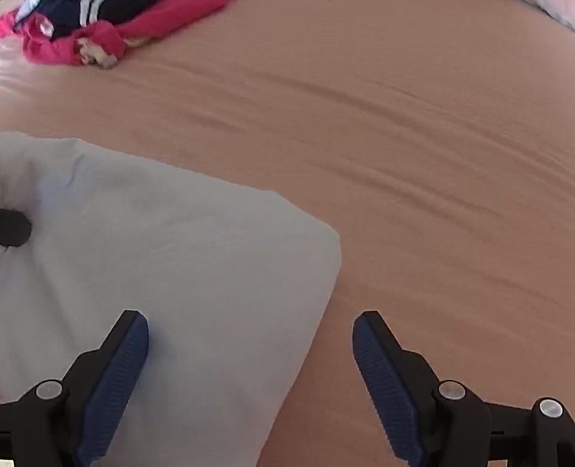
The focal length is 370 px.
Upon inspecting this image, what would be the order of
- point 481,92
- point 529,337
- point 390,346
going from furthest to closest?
point 481,92
point 529,337
point 390,346

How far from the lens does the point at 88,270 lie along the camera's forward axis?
0.151 meters

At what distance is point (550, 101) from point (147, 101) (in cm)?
40.3

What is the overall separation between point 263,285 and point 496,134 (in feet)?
0.782

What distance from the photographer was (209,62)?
308 mm

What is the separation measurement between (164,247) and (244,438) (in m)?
0.088

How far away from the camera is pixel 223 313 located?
0.472 feet

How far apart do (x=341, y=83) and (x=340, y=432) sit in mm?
258

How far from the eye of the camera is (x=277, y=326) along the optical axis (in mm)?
146

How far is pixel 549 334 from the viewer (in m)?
0.171

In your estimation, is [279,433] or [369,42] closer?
[279,433]

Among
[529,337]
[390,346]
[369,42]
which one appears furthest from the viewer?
[369,42]

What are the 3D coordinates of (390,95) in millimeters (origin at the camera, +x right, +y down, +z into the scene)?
(87, -113, 283)

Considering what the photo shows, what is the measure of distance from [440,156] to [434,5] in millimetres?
330

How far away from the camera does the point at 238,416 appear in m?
0.127

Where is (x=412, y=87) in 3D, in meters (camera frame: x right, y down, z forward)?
(0.112, -0.126, 0.292)

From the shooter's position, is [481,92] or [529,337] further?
[481,92]

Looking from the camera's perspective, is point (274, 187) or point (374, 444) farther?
point (274, 187)

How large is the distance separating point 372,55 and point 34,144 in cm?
30.0

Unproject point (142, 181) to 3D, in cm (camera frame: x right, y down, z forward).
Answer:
(-7.1, -2.5, 17.0)

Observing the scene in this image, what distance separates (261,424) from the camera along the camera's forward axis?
12.9 cm

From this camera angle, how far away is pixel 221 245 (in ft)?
0.521

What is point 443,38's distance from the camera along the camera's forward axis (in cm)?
35.6
